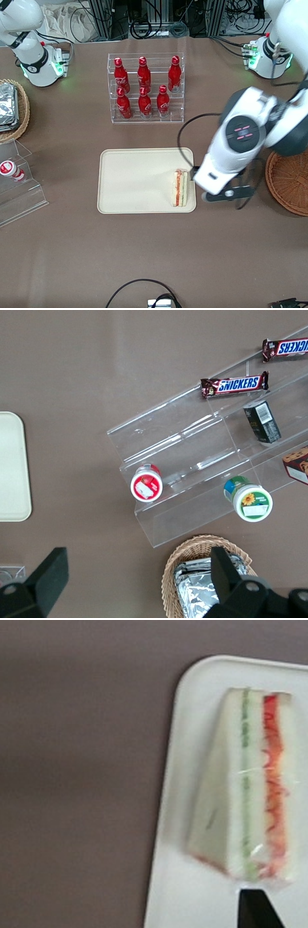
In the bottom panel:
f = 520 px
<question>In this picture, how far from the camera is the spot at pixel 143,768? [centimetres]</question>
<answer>41.7 cm</answer>
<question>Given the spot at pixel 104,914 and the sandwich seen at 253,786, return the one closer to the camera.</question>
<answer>the sandwich seen at 253,786</answer>
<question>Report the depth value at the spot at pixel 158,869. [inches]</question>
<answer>17.3 in</answer>
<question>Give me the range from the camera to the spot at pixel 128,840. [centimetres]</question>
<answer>43.5 cm</answer>
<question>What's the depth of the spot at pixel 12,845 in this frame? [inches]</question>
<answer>17.1 in</answer>
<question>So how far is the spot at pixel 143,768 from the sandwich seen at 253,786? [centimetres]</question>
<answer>9.6 cm</answer>
